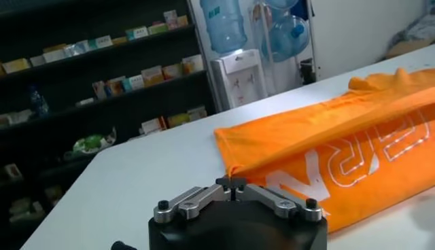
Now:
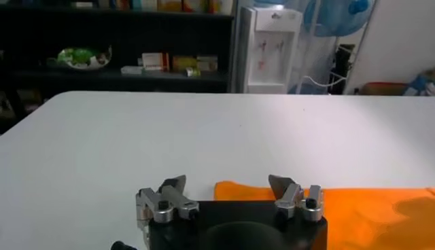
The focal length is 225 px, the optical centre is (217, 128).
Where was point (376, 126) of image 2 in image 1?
[316, 98]
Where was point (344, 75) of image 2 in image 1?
hidden
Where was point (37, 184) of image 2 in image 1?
[111, 190]
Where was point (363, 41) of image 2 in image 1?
[315, 53]
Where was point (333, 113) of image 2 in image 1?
[287, 101]
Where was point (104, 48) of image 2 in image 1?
[109, 131]
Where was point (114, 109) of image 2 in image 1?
[140, 147]
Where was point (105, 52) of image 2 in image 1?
[110, 133]
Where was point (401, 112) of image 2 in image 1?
[333, 85]
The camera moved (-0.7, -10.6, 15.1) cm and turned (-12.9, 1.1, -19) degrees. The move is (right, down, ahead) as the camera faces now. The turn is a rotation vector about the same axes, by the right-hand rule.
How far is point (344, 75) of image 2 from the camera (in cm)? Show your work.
In image 1: hidden, so can't triangulate
Depth ≈ 156.9 cm
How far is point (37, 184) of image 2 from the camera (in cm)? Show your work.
In image 1: (111, 190)
Lens distortion: small
Corrected for the turn = (111, 190) rotated by (12.9, -1.1, 19) degrees = (102, 101)
Disparity in y = 101 − 184 = -83 px
Pixels from centre = 101 − 128 = -27 px
Depth = (focal length × move down − pixels from centre × move ahead) ÷ disparity = (225 × (-10.6) − (-27) × 15.1) ÷ (-83) = (-2385 − (-407.7)) ÷ (-83) = -1977.3 ÷ (-83) = 23.8 cm
